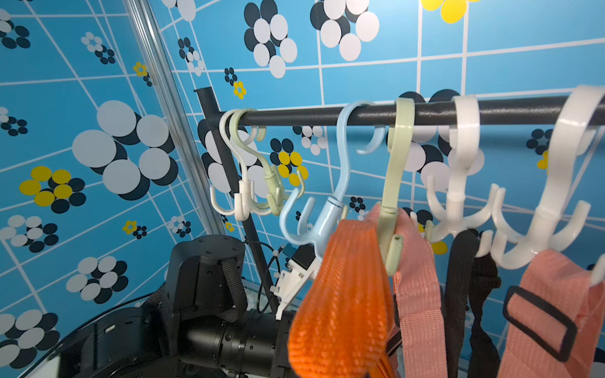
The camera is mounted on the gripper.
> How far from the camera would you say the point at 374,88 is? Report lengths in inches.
17.8
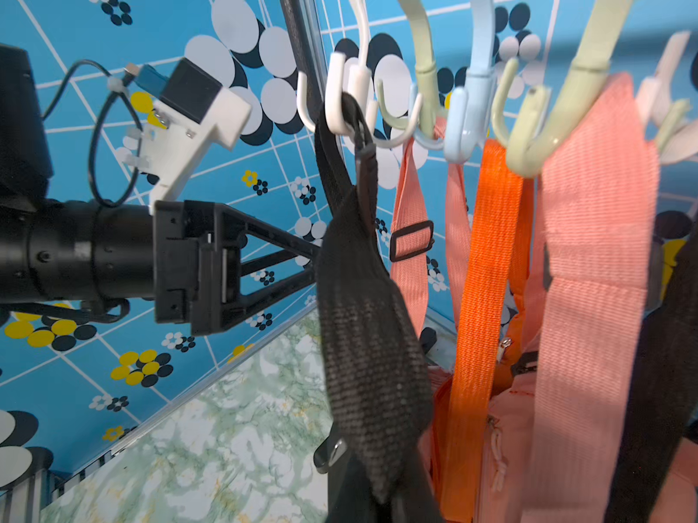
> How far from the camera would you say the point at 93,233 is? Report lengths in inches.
6.9
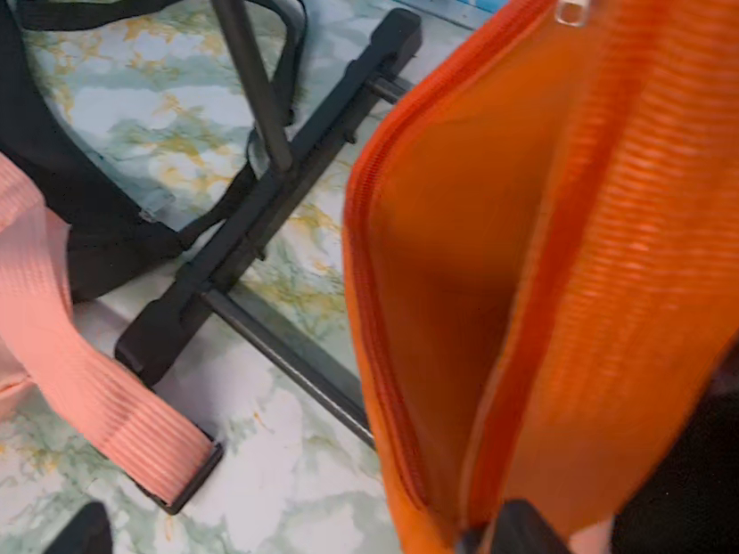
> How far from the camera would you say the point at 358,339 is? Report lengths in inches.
9.1
